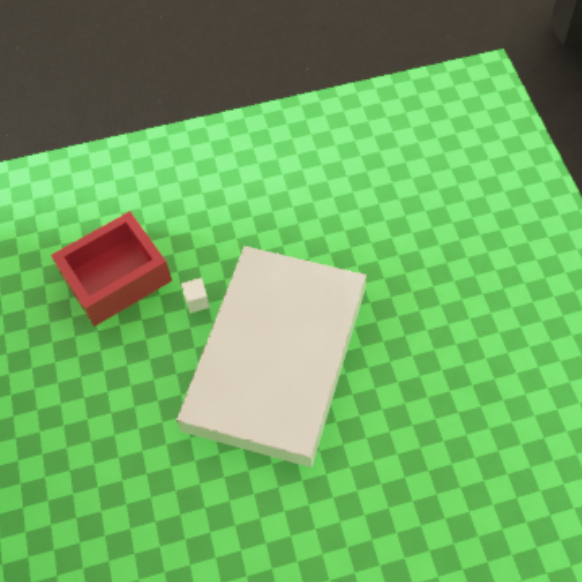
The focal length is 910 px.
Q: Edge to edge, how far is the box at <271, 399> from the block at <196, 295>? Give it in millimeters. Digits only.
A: 16
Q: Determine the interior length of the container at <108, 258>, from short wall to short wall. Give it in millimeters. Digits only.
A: 64
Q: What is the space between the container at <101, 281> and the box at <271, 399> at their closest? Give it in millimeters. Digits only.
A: 59
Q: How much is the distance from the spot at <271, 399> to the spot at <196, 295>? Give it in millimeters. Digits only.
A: 122
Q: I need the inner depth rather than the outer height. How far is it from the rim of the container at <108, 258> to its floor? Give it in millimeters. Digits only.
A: 27
